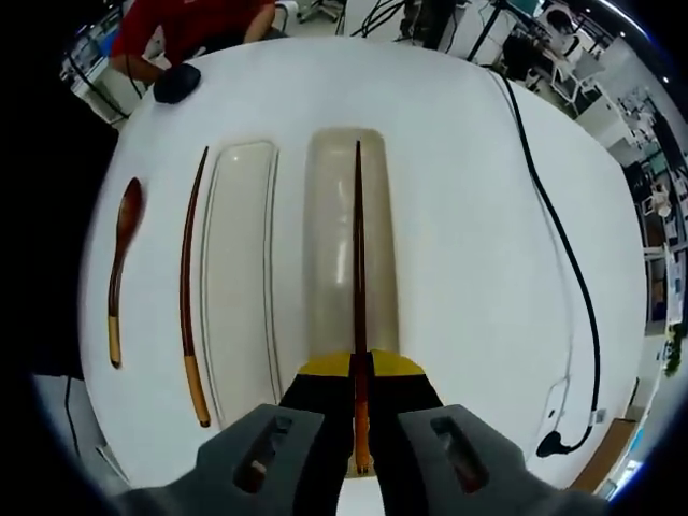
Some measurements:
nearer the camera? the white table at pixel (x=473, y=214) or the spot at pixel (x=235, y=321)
The spot at pixel (x=235, y=321), I think.

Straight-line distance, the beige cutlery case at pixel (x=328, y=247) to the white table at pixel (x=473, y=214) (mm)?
My estimate is 117 millimetres.

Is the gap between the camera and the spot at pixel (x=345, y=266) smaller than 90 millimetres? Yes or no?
no

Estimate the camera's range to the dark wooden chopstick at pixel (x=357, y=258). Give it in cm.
Depth: 14.4 centimetres.

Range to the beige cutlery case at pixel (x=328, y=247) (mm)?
About 144 millimetres.

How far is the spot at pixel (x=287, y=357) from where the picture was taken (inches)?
It's about 5.1 inches away.

